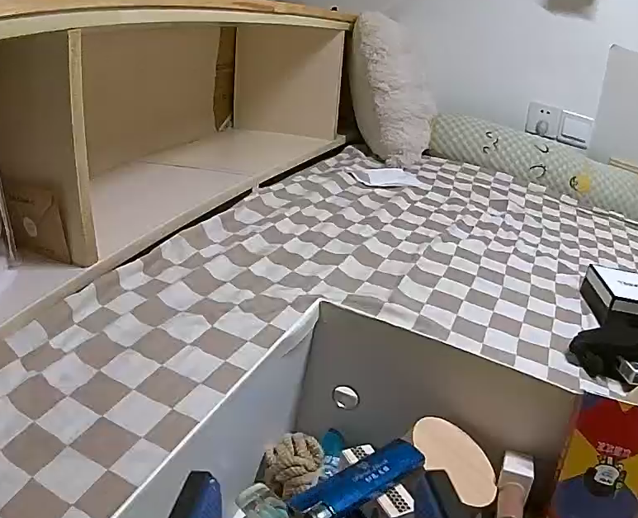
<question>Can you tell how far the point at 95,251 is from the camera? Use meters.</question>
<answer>Approximately 0.499 m.</answer>
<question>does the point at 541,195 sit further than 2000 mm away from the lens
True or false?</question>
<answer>False.</answer>
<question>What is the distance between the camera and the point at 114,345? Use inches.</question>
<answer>Approximately 16.6 in.</answer>
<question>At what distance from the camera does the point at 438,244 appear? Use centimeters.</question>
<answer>Approximately 73.9 cm.</answer>
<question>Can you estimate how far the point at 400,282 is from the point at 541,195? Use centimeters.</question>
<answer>Approximately 61.2 cm.</answer>
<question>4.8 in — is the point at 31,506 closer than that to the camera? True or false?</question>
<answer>False.</answer>
